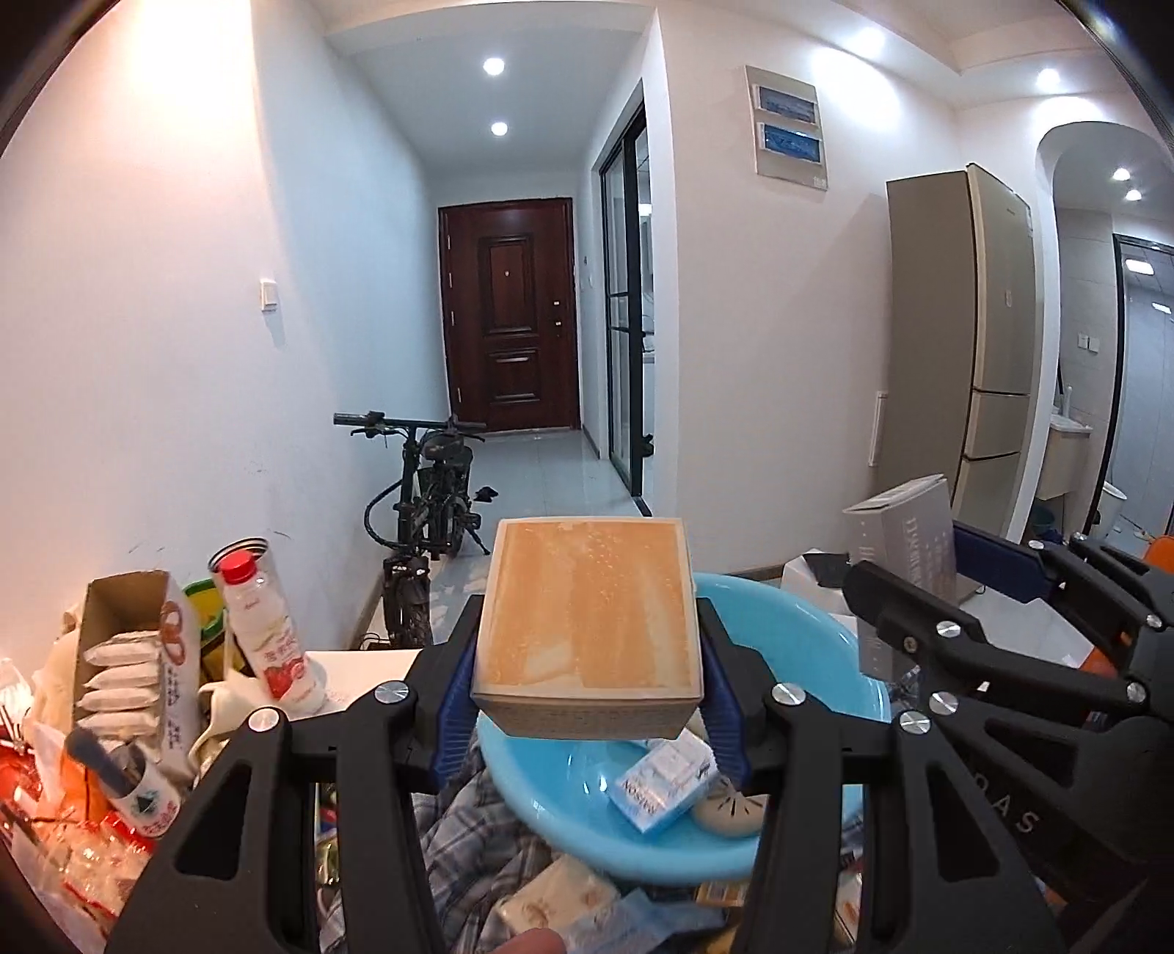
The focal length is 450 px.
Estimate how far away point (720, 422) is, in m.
1.513
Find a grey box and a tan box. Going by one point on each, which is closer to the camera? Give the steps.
Grey box: at (902, 528), depth ≈ 11.3 cm
Tan box: at (588, 647), depth ≈ 9.1 cm
Comparison: 9.1 < 11.3
Closer to the camera: tan box
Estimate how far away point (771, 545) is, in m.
1.742
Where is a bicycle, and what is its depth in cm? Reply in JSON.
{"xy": [450, 508], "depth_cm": 177.8}
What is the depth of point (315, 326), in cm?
127.1
